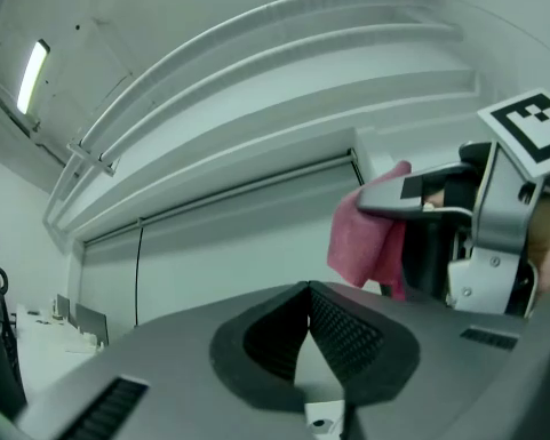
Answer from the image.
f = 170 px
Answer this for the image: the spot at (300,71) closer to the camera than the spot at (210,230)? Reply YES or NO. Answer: YES
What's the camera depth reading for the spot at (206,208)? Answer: 117 cm
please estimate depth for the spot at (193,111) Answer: 92 cm
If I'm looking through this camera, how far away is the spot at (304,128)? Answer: 79 cm
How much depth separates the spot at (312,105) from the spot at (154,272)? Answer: 45 cm
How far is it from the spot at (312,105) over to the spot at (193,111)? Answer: 73 cm
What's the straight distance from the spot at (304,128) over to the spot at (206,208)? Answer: 82 cm
